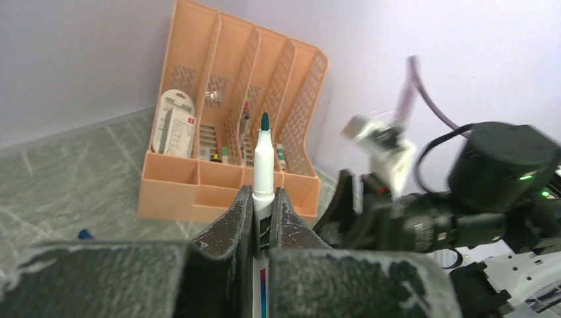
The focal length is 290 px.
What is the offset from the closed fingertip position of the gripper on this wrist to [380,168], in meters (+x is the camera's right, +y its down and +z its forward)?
(0.093, -0.011, 0.098)

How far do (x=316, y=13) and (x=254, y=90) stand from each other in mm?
238

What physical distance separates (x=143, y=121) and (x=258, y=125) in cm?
27.1

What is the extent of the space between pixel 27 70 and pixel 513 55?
0.86 m

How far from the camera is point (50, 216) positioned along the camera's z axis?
0.41 m

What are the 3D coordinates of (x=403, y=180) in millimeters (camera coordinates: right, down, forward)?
(106, 17, 244)

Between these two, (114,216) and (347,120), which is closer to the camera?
(114,216)

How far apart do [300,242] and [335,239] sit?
0.784 feet

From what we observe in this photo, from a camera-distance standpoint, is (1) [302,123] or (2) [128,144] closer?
(2) [128,144]

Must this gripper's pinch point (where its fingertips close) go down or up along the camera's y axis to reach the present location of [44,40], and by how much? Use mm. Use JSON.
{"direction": "up", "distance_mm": 203}

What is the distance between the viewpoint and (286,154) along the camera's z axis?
73.3cm

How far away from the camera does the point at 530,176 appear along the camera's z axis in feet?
0.69

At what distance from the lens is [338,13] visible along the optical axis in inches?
26.24

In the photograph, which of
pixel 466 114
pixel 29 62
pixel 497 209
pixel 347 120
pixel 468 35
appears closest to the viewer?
pixel 497 209

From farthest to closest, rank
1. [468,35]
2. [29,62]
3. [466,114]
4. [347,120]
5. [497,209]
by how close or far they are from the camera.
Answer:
[347,120]
[466,114]
[468,35]
[29,62]
[497,209]

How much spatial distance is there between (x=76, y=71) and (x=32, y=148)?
0.502ft

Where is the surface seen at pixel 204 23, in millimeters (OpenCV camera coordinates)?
(-154, -281, 583)

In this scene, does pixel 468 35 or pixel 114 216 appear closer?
pixel 114 216

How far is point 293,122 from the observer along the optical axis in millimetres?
729

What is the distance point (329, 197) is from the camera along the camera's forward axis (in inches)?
27.77

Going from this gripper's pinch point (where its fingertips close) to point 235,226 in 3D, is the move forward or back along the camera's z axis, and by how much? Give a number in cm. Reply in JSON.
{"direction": "back", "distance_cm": 5.8}

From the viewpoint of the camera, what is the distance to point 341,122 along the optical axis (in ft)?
2.50

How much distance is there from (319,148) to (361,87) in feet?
0.67

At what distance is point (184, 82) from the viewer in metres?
0.65

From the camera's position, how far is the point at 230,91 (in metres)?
0.69

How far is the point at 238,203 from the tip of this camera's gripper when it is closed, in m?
0.04

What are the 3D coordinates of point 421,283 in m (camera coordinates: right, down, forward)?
(0.016, 0.014, 0.032)
